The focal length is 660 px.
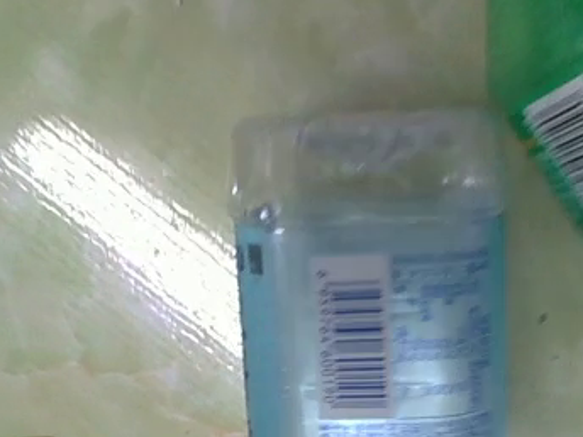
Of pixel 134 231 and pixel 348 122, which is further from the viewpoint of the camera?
pixel 134 231

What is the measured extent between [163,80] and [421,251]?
95 millimetres

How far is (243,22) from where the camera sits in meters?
0.178

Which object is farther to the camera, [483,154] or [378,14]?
[378,14]

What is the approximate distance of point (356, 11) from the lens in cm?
17.1

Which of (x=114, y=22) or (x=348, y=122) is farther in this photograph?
(x=114, y=22)

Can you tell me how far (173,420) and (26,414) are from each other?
45 millimetres

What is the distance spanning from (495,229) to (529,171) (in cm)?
4.8

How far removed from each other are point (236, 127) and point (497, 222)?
0.082 meters

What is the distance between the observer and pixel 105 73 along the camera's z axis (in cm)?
18.7

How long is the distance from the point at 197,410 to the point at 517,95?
12.9 cm

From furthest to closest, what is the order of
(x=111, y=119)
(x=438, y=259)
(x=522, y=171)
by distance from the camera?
(x=111, y=119) > (x=522, y=171) > (x=438, y=259)

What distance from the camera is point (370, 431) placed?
5.06 inches

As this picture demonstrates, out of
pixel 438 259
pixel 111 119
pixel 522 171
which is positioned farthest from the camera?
pixel 111 119

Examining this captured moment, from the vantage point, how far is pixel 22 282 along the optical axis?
202 mm

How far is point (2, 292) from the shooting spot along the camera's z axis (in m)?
0.204

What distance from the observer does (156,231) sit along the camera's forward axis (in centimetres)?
19.2

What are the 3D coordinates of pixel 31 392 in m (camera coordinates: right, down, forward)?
(-0.076, 0.051, 0.207)

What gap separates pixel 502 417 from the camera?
0.436 ft

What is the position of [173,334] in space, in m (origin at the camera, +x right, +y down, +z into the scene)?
(-0.033, 0.033, 0.195)

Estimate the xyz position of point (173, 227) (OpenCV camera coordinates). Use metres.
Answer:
(-0.032, 0.002, 0.190)

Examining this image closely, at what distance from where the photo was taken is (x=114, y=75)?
7.36 inches

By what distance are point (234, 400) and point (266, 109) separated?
0.084 metres
